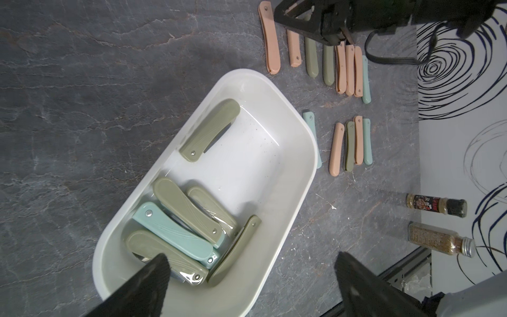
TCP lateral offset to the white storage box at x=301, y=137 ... 0.070 metres right.
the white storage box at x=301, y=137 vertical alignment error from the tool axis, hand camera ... 0.004 metres up.
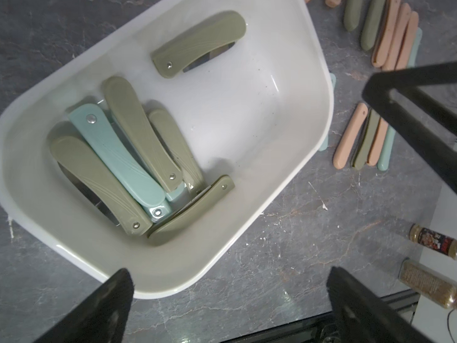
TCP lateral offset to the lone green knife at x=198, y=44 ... 0.028 metres left.
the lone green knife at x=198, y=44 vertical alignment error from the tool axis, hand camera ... 0.089 metres up.
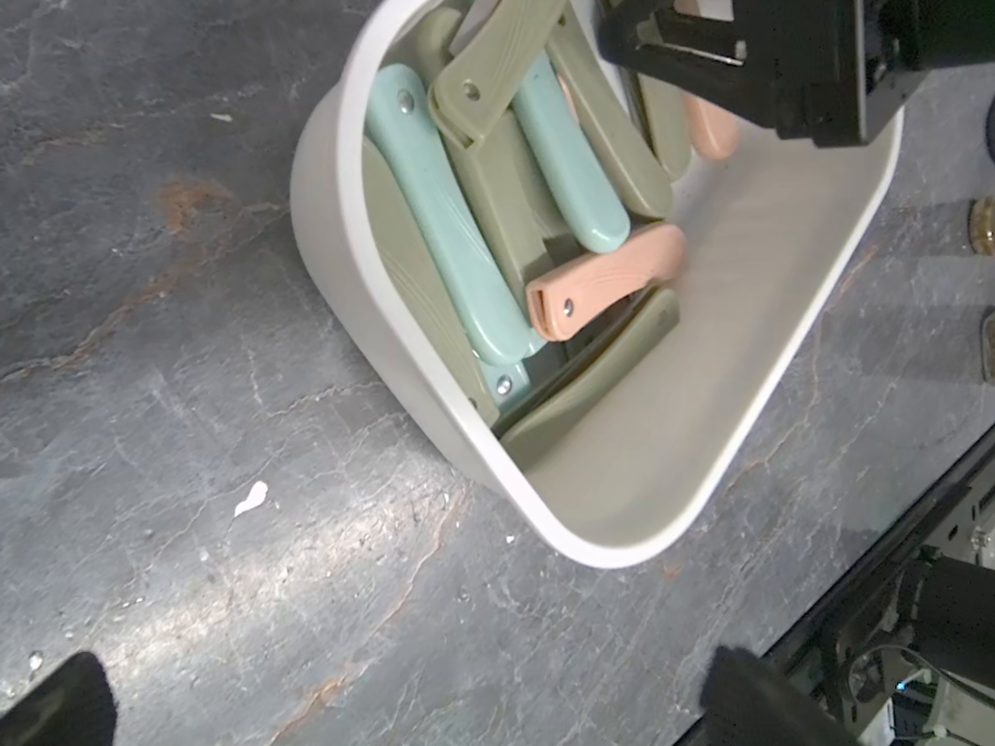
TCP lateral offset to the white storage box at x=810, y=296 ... 0.146 metres right.
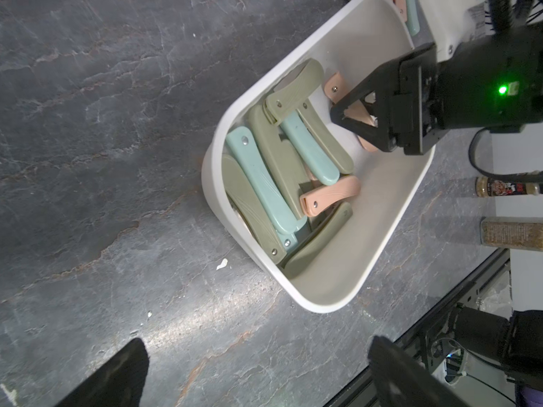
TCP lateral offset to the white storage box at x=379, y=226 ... 0.112 metres right.
